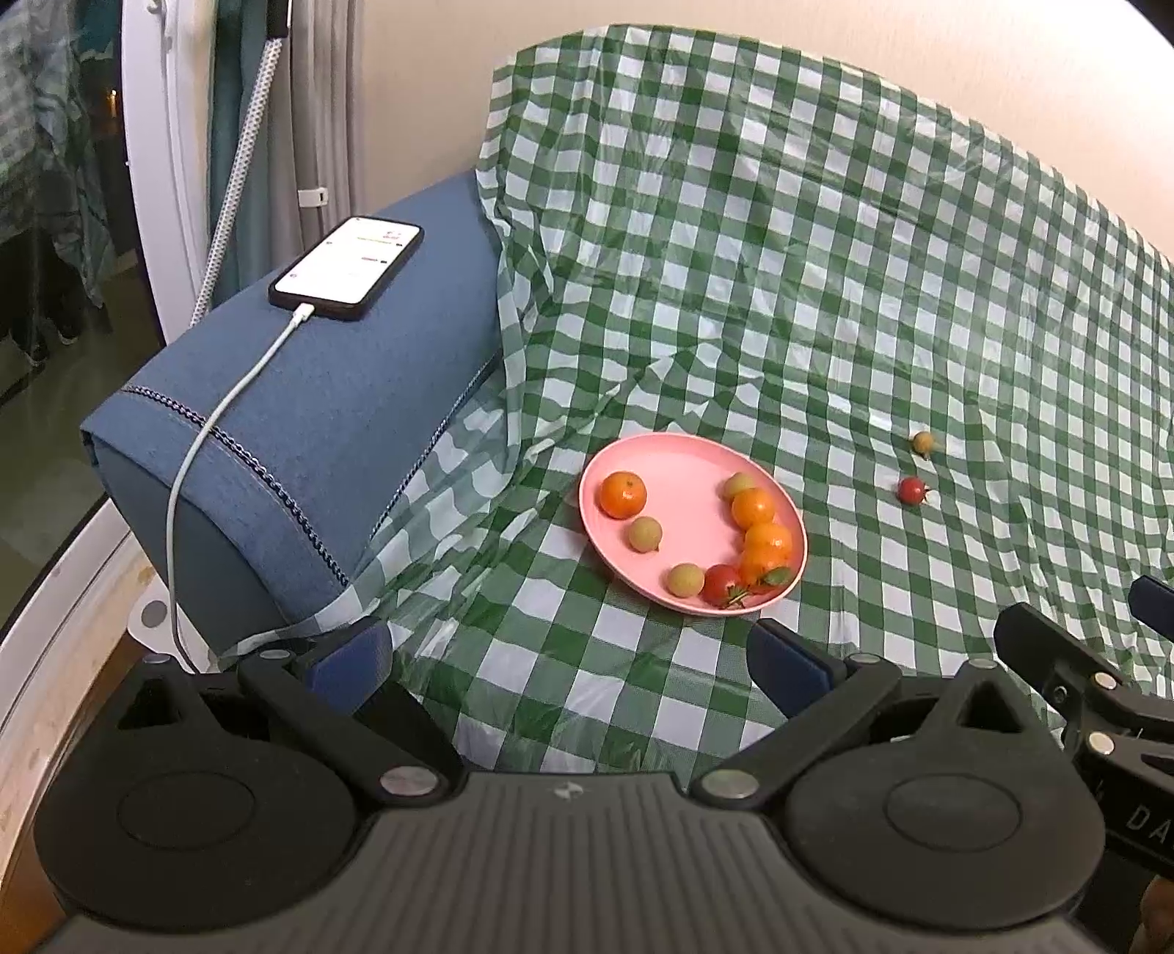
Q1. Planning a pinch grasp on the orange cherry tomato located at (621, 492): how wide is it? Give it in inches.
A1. 1.5 in

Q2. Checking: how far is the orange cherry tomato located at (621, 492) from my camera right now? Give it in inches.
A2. 17.0 in

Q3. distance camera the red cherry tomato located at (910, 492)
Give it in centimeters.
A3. 50.9 cm

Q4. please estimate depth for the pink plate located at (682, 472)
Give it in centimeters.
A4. 49.2 cm

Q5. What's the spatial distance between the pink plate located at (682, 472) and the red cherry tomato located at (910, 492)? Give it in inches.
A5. 10.5 in

